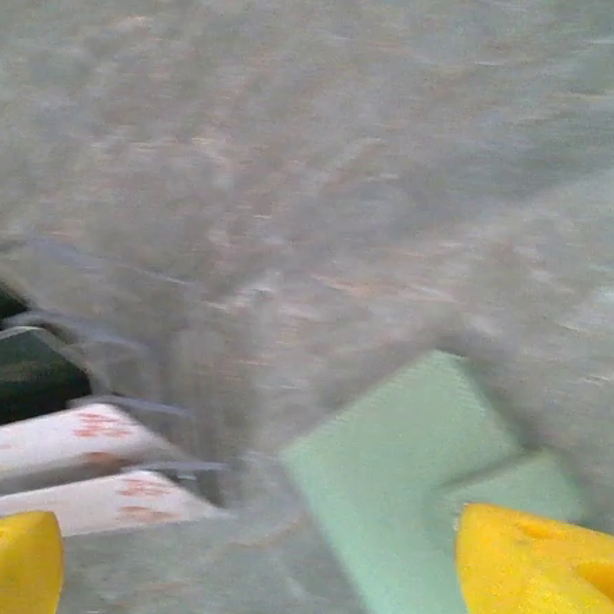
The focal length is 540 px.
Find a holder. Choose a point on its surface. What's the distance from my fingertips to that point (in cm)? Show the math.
Where the fingertips would meet: at (255, 530), depth ≈ 9.3 cm
Holder: at (414, 484), depth ≈ 19.8 cm
Forward = object depth - fingertip depth = 19.8 - 9.3 = 10.5 cm
Right of the fingertips ≈ 5.9 cm
Down from the fingertips ≈ 2.3 cm
Straight-line distance = sqrt(forward^2 + right^2 + down^2) = sqrt(10.5^2 + 5.9^2 + 2.3^2) = 12.3 cm
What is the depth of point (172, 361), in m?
0.24
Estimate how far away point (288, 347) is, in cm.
22.3
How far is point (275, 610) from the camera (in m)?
0.22
